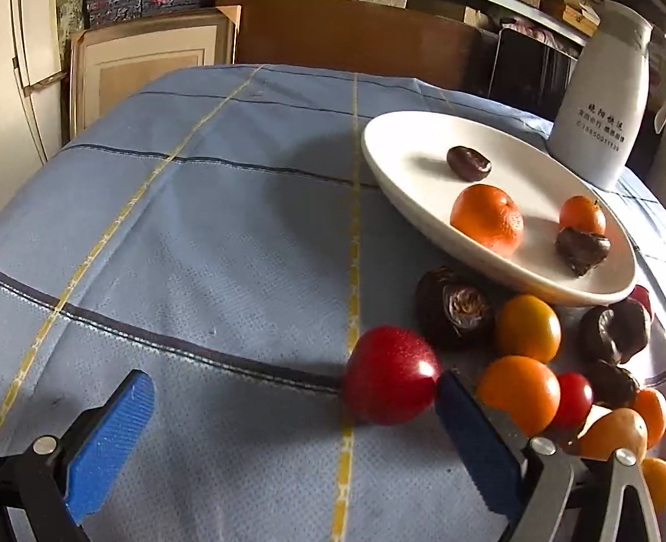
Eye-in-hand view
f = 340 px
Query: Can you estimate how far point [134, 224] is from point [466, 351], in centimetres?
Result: Somewhere around 21.3 cm.
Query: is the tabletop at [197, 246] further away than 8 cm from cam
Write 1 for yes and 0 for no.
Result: 1
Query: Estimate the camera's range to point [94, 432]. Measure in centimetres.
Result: Close to 6.4 cm.
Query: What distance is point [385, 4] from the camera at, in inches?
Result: Roughly 35.0 in.
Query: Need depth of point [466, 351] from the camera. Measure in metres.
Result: Depth: 0.165 m.
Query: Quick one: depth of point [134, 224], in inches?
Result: About 7.7 in from the camera.
